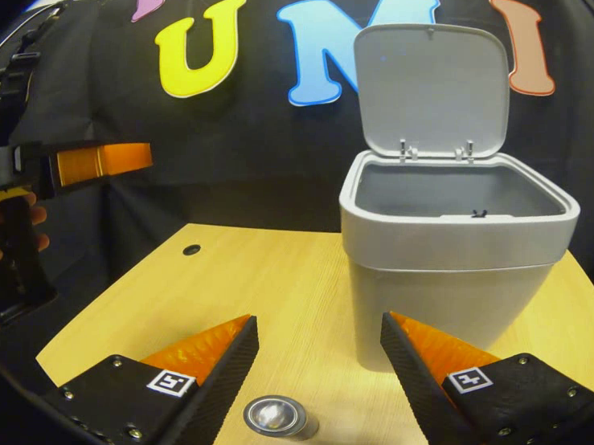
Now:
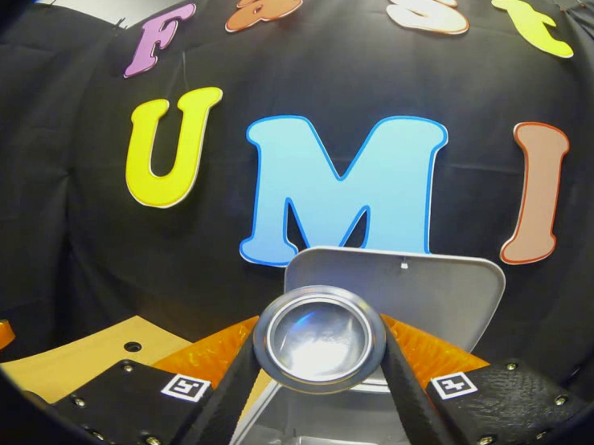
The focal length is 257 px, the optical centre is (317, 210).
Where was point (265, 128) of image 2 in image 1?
[293, 9]
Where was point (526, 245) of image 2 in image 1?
[528, 79]
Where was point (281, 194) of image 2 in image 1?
[318, 47]
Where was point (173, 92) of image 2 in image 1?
[194, 11]
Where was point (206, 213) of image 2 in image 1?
[249, 84]
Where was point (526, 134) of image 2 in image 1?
[499, 3]
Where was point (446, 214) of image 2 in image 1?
hidden
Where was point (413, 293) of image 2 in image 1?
[443, 54]
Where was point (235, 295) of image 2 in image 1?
[293, 142]
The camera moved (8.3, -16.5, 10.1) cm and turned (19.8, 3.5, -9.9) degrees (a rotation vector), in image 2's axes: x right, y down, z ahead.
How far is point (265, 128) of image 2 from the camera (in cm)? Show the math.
In image 1: (293, 9)
Lens distortion: too large to triangulate
Estimated depth ≈ 42.5 cm
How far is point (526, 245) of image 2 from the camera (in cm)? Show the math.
In image 1: (528, 79)
Lens distortion: too large to triangulate
Estimated depth ≈ 33.9 cm
